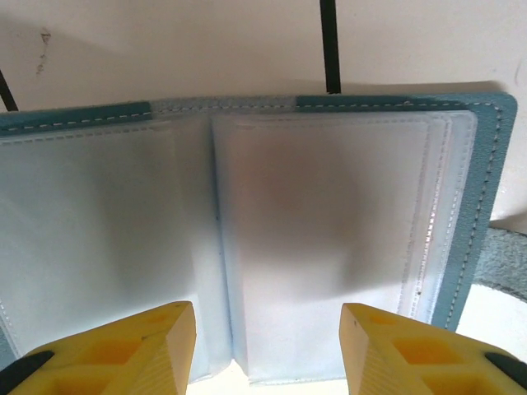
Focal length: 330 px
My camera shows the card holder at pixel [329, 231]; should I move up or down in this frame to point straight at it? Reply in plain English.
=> Nudge it up.
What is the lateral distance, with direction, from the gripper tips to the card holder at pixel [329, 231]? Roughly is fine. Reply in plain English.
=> About 2cm to the right, I think.
